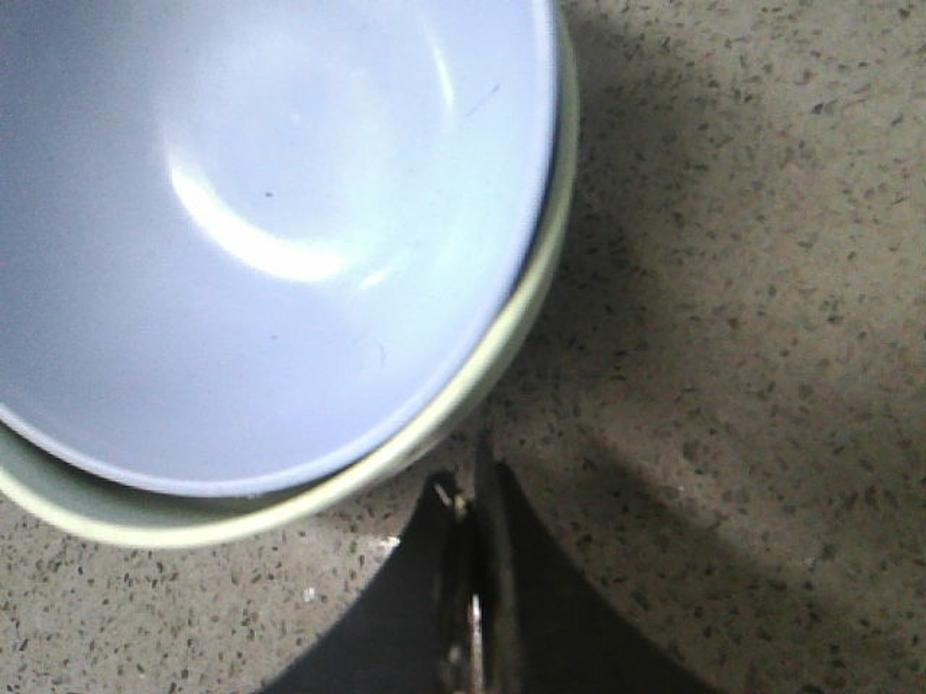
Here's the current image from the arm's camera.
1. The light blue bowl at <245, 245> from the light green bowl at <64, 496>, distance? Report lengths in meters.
0.064
